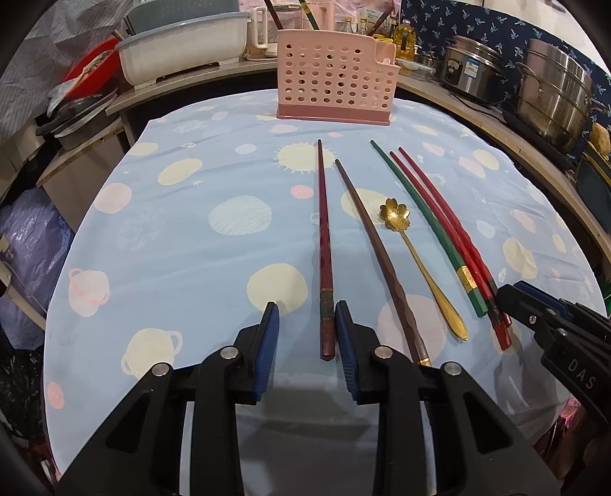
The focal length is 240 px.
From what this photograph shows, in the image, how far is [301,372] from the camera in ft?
0.35

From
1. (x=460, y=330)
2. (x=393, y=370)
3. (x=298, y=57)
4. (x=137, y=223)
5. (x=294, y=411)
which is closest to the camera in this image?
(x=393, y=370)

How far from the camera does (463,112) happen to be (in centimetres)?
41.5

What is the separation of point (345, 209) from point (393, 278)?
0.231ft

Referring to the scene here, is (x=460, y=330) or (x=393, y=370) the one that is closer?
(x=393, y=370)

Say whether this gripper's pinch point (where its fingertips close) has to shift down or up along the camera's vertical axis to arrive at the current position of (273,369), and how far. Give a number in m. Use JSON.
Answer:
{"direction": "down", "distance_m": 0.027}

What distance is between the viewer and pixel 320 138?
0.27 metres

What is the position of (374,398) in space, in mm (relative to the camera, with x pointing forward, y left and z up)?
(60, -21, -47)

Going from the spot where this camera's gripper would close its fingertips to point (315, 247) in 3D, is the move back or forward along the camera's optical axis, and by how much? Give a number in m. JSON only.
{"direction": "forward", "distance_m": 0.028}

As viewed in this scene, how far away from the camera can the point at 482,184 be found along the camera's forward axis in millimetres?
237

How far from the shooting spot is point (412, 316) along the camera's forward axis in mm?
124

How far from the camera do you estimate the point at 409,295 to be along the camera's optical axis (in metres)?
0.14

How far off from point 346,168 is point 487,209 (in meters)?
0.17

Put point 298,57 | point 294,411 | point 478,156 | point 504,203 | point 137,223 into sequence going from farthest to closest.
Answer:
point 478,156 → point 298,57 → point 504,203 → point 137,223 → point 294,411

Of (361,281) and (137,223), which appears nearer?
(361,281)

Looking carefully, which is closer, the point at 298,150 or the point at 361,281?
the point at 361,281

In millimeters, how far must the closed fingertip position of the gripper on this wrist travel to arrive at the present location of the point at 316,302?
7

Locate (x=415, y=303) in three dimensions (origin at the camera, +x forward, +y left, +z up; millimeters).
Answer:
(132, -68, -35)

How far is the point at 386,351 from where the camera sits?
0.241ft

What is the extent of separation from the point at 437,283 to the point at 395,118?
34.2 cm

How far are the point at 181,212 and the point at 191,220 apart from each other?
0.054 ft

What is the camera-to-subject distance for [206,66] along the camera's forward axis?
0.51 meters

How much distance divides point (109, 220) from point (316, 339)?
21.3 cm

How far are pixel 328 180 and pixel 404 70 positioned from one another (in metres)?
0.84

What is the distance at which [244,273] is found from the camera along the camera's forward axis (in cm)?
14.3

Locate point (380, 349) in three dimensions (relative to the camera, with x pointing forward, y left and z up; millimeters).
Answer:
(75, -27, -36)

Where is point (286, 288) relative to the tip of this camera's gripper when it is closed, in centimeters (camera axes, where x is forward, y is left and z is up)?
(0.7, 1.1, 1.1)
